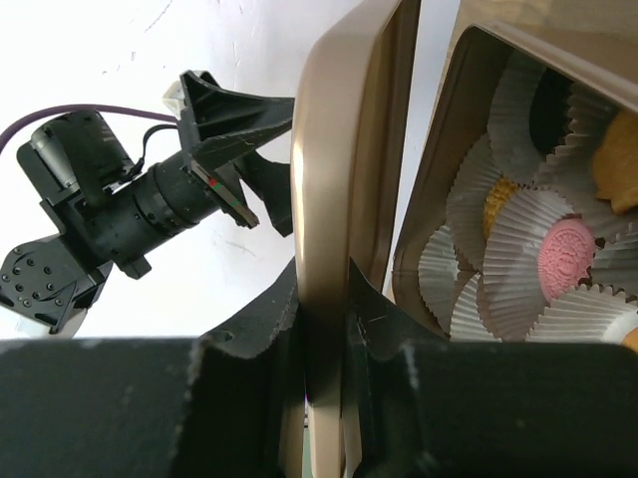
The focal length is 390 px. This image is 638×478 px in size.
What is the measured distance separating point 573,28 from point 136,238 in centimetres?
32.1

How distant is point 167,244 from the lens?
55.3cm

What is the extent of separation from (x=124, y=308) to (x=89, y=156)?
369mm

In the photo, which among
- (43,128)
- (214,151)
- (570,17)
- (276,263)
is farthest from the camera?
(276,263)

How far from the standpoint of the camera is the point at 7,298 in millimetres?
302

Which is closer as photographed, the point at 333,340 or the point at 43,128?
the point at 333,340

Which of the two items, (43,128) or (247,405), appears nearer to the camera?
(247,405)

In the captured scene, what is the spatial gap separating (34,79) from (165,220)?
0.293 m

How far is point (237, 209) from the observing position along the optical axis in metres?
0.296

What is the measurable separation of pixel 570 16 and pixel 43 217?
1.948 ft

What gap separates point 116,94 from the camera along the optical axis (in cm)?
44.5

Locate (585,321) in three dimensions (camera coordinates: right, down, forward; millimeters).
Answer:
(120, 36, 176)

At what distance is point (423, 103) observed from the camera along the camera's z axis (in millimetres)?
450

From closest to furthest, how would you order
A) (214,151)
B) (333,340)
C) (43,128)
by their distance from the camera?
1. (333,340)
2. (214,151)
3. (43,128)

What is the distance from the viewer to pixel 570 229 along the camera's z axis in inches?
7.17

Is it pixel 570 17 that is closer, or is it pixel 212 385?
pixel 212 385

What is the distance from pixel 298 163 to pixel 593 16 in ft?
0.665

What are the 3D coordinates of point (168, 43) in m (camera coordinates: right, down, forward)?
(-0.169, -0.217, 0.422)

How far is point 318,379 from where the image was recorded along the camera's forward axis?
0.104 m

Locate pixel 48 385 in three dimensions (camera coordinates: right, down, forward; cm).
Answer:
(-2.3, 1.2, 3.2)

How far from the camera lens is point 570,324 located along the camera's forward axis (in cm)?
18.4

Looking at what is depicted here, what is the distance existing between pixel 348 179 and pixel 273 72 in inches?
15.92

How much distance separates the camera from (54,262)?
0.297m
